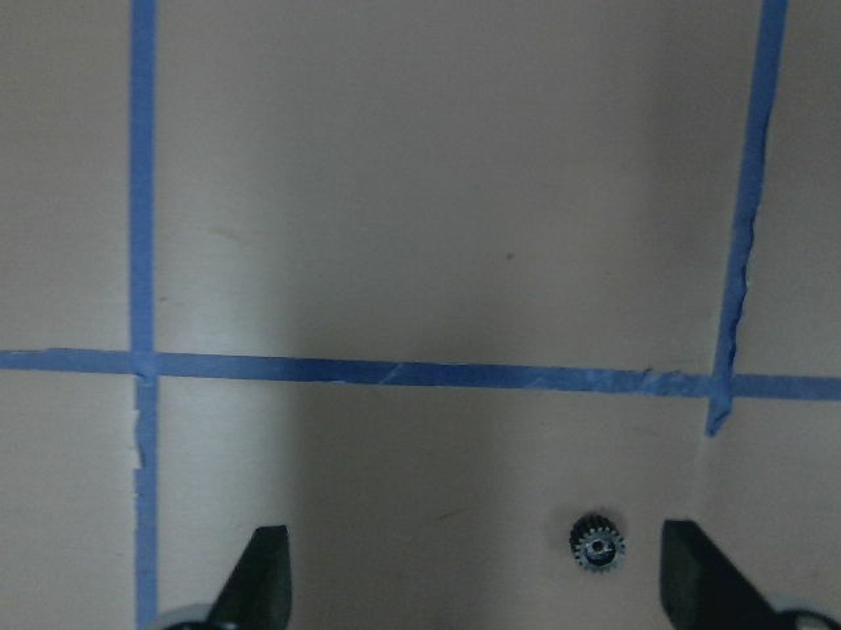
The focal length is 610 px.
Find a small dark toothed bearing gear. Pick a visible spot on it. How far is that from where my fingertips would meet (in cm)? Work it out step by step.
Where the fingertips would meet: pixel (471, 535), depth ≈ 16.0 cm
Small dark toothed bearing gear: pixel (597, 544), depth ≈ 26.4 cm
Ahead = object depth − fingertip depth = 26.4 − 16.0 = 10.4 cm
Right of the fingertips ≈ 6.2 cm
Down from the fingertips ≈ 4.1 cm
Straight-line distance = √(ahead² + right² + down²) = √(10.4² + 6.2² + 4.1²) = 12.8 cm
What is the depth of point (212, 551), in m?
0.27
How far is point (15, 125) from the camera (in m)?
0.24
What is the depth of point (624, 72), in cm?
23.9
